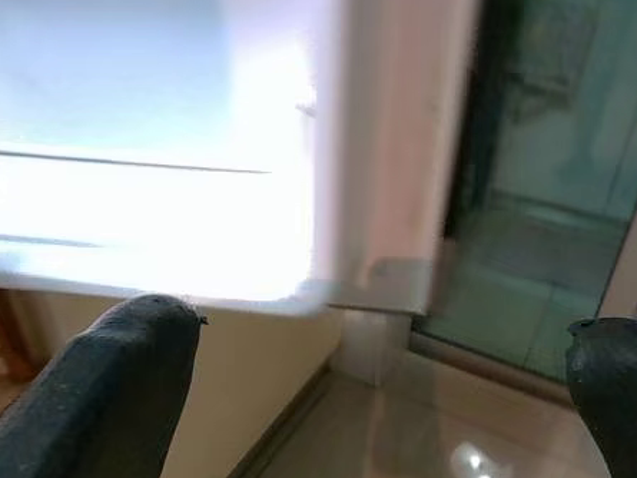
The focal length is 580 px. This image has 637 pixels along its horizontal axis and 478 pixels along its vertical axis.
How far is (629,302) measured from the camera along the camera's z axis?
0.868 meters

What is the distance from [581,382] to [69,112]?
263mm

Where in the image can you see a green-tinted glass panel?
(569, 150)

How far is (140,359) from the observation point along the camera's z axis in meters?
0.075

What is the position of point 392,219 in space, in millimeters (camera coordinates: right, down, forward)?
(35, -9, 269)

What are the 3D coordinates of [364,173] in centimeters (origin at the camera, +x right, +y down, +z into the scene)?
(2.0, -2.7, 24.7)

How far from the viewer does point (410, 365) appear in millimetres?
1116

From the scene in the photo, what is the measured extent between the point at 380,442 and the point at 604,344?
36.52 inches

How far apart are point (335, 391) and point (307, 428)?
99mm

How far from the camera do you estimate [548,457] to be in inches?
36.99

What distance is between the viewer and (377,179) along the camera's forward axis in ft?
0.832

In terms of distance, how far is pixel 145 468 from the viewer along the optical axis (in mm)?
78

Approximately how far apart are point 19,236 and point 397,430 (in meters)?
0.816

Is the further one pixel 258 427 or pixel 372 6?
pixel 258 427

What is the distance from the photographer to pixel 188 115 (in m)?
0.273

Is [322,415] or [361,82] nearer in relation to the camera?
[361,82]

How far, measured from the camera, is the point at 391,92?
237mm

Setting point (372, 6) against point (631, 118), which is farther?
point (631, 118)
